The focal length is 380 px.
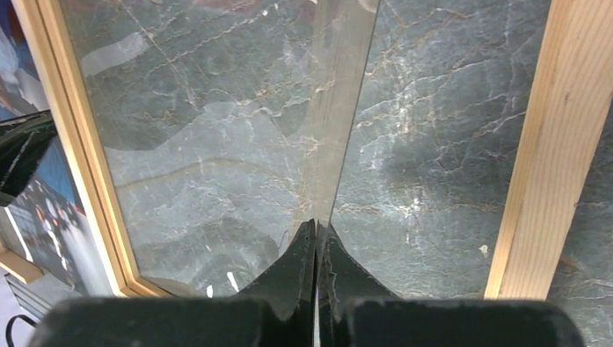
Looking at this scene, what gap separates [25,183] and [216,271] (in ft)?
0.54

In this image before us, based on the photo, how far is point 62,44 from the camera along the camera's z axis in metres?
0.28

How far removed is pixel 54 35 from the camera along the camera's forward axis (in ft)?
0.89

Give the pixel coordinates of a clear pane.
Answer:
(346, 106)

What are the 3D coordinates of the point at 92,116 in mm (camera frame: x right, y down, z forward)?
(-165, -44, 301)

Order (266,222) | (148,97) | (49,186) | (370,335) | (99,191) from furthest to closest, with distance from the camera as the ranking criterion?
(49,186) → (99,191) → (148,97) → (266,222) → (370,335)

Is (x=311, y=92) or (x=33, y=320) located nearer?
(x=311, y=92)

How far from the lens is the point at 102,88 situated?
0.910 feet

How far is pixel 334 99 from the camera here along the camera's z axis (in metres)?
0.17

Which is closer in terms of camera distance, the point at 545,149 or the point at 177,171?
the point at 545,149

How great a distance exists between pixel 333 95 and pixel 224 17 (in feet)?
0.23

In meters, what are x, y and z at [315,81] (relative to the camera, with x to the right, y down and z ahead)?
(0.004, -0.041, 0.169)

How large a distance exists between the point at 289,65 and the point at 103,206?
239mm

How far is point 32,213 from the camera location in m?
0.48

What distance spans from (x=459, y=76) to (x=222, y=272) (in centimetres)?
21.3

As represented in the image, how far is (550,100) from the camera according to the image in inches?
4.33

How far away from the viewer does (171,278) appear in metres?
0.33

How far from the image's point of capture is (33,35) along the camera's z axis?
0.876ft
